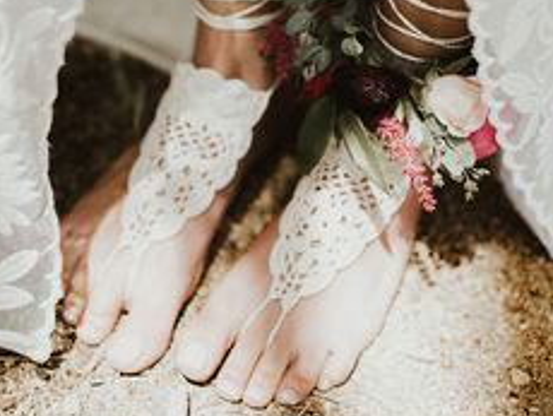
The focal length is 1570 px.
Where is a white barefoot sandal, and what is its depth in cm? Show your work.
Pixel: (347, 186)
Edges: (270, 345), (429, 3)
Span in the image = sqrt((429 - 270)^2 + (345 - 3)^2) = 377 px
Actual span ≈ 19.7 cm
Distance = focal length * actual span / span in the image = 1570 * 19.7 / 377 = 82.0 cm
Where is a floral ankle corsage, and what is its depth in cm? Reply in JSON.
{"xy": [366, 73], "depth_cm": 80.7}
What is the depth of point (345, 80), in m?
0.823
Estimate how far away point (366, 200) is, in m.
0.828
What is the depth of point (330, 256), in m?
0.818
